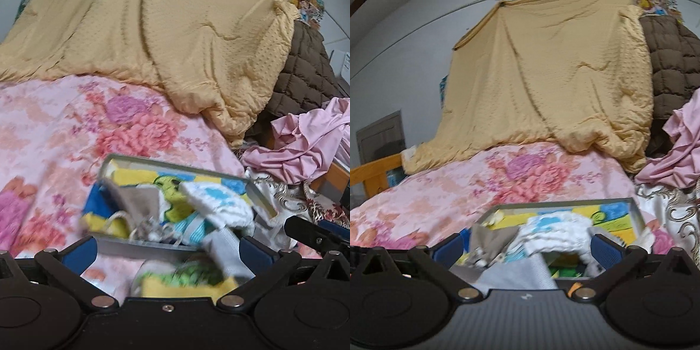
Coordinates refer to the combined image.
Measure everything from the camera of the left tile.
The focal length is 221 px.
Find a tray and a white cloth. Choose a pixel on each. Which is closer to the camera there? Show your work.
Tray: pixel (255, 191), depth ≈ 50.6 cm
White cloth: pixel (220, 204), depth ≈ 31.6 cm
Depths: 31.6 < 50.6
Answer: white cloth
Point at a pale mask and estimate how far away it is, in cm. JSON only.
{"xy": [225, 247], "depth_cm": 24.0}
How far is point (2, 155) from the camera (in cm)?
28.4
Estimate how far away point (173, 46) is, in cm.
75.7
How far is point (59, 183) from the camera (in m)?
0.34
